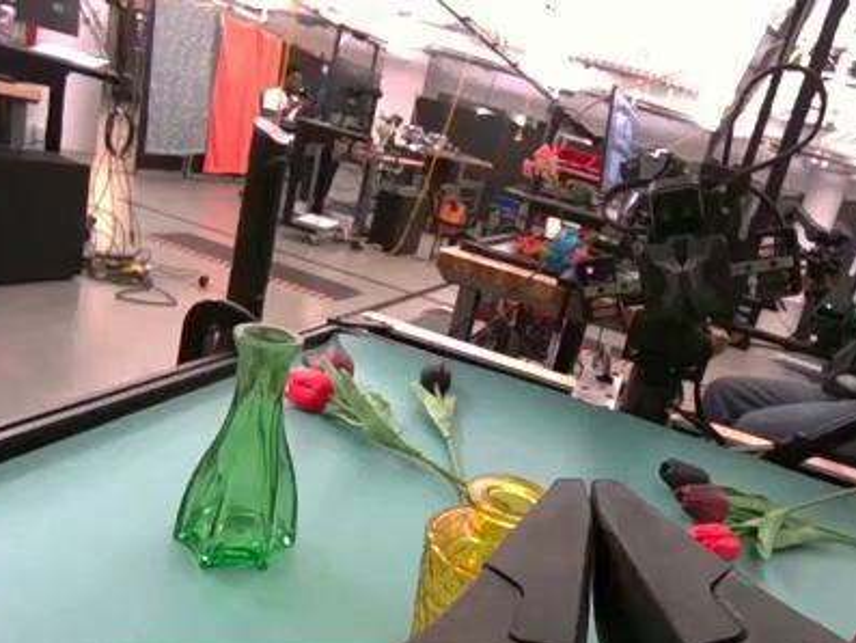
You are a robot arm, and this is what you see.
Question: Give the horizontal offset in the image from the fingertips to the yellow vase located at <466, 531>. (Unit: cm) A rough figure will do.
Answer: It comes to 4cm to the left.

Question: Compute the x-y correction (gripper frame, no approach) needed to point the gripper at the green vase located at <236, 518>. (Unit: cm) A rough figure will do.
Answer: Move 17cm to the left and 14cm down.

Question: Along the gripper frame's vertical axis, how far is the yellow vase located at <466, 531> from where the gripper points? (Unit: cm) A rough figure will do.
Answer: The gripper should go 12cm down.

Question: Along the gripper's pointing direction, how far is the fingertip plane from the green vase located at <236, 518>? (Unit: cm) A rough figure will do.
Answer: 23cm more.

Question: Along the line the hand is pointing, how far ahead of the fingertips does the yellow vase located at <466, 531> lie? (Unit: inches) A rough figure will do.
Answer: 8in.

